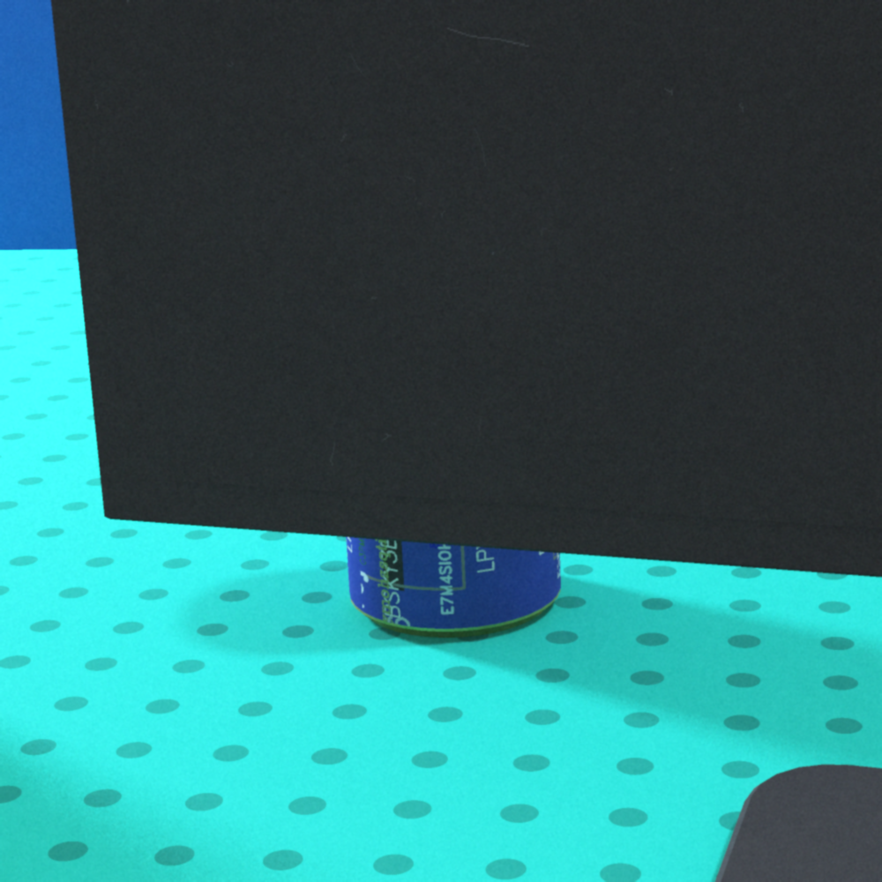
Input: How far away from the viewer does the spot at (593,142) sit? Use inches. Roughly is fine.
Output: 17
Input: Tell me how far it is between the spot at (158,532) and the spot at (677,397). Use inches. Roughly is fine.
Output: 15
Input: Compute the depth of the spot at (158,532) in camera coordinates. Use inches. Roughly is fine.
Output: 31
